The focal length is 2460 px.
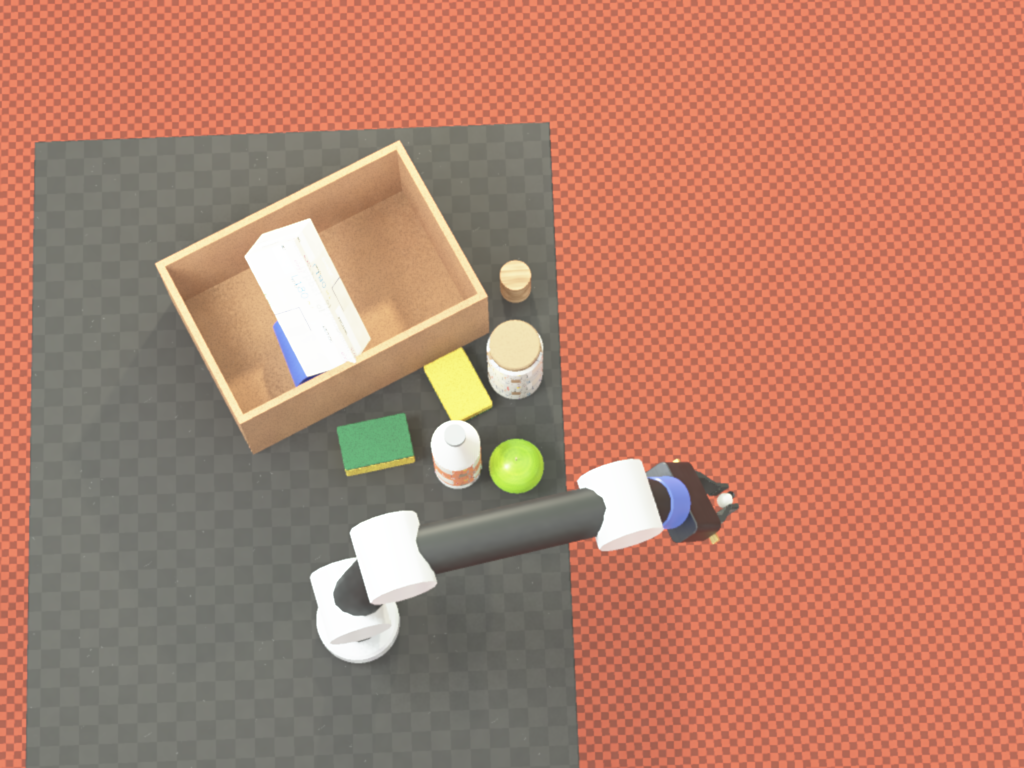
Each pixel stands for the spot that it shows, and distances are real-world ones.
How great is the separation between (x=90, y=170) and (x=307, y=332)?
49.4cm

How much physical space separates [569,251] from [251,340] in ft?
3.543

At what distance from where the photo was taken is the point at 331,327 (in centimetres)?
333.6

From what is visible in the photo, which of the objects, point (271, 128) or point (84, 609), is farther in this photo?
point (271, 128)

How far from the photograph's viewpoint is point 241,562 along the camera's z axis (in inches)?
135.98

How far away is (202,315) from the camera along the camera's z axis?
3.549m

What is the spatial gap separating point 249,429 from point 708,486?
2.075 ft

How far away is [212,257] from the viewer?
11.336 ft

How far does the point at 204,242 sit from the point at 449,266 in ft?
1.168

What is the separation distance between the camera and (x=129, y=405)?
11.537ft

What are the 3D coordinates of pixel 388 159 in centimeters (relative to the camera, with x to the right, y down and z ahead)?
(-17.3, -31.5, 345.8)

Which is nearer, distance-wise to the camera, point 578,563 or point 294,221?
point 294,221

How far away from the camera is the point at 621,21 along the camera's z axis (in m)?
4.612

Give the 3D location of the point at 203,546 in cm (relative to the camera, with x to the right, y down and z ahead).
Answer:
(-43.3, 22.8, 346.0)

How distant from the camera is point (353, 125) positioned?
455.9cm

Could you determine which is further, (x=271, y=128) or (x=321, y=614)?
(x=271, y=128)

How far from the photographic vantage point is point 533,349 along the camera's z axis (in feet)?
11.093
